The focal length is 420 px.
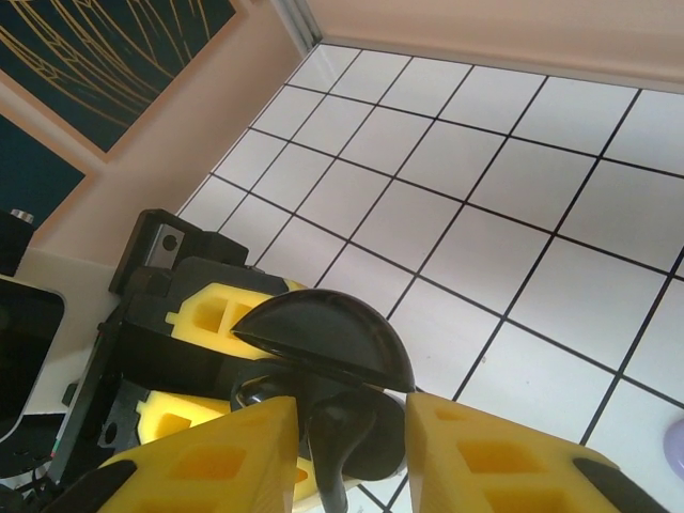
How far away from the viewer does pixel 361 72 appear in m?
0.653

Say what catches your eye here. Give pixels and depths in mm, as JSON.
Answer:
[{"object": "lid", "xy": [321, 333], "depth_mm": 95}]

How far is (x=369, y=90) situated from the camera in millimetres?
626

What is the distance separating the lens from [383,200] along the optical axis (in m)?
0.519

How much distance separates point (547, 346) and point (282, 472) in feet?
1.163

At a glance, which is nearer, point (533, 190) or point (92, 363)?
point (92, 363)

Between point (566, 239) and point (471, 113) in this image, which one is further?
point (471, 113)

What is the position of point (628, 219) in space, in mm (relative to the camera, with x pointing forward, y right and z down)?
(393, 270, -39)

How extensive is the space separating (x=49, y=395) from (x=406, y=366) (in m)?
0.120

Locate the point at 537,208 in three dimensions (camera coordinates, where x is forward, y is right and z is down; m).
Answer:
(0.435, 0.202, -0.054)

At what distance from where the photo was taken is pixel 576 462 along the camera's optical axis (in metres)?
0.061

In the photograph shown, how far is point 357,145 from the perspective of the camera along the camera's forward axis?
581 millimetres

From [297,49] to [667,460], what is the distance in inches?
31.22

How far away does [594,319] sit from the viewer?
0.366 meters

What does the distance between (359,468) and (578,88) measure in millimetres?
531

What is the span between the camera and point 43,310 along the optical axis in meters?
0.130

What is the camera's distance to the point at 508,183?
1.516 feet

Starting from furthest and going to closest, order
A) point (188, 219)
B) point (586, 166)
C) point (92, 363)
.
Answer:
point (188, 219), point (586, 166), point (92, 363)
